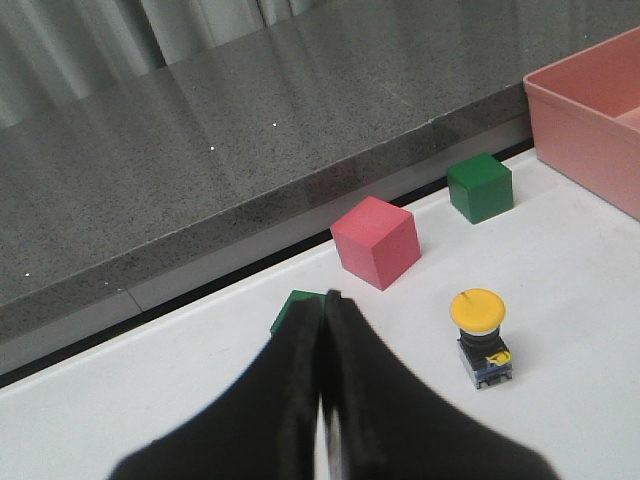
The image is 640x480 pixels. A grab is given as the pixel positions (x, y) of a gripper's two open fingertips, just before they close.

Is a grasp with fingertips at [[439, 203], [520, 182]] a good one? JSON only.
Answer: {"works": true}

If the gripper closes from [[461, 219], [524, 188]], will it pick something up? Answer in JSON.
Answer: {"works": true}

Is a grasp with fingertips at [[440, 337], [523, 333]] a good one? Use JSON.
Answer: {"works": true}

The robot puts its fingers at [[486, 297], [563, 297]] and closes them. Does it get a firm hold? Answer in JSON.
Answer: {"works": false, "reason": "misses"}

